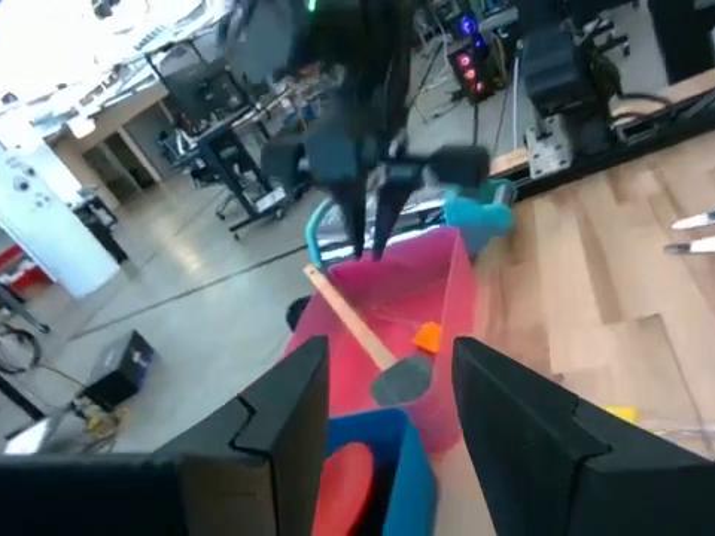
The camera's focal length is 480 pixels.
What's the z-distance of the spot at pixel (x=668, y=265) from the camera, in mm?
423 mm
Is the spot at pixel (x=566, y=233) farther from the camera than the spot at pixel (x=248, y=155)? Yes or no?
No
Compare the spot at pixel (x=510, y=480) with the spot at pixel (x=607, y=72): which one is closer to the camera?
The spot at pixel (x=510, y=480)
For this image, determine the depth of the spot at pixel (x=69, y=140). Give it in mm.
5591 mm
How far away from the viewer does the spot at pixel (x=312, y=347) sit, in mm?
98 mm
